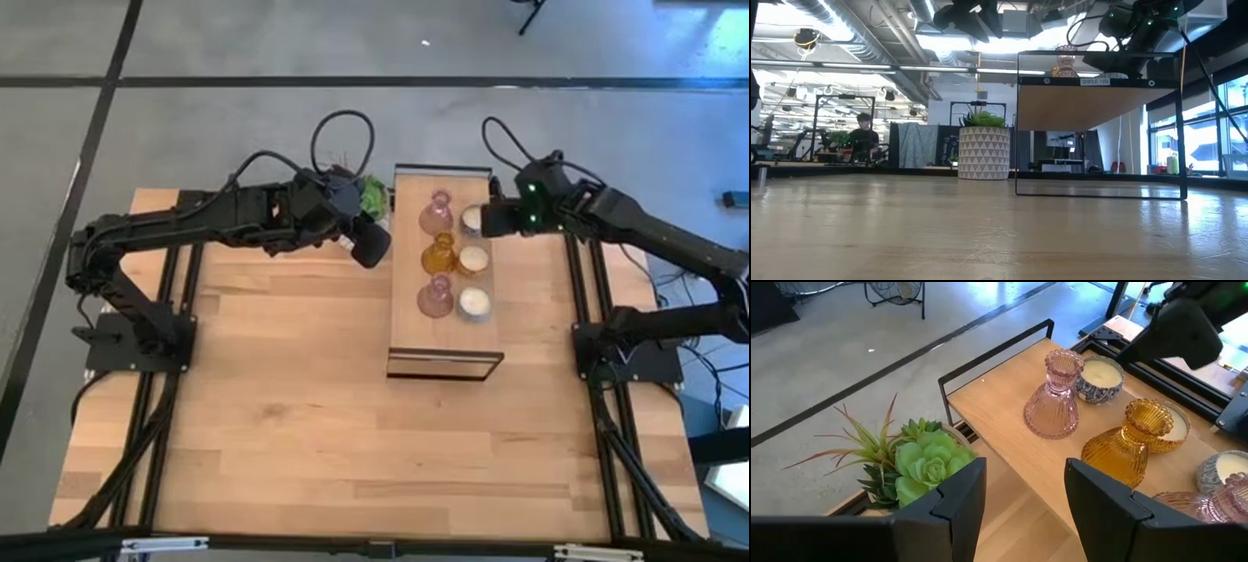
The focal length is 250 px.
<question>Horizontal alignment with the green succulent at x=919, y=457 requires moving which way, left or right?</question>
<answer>left</answer>
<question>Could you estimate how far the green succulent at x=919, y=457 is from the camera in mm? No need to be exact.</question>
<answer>about 275 mm</answer>
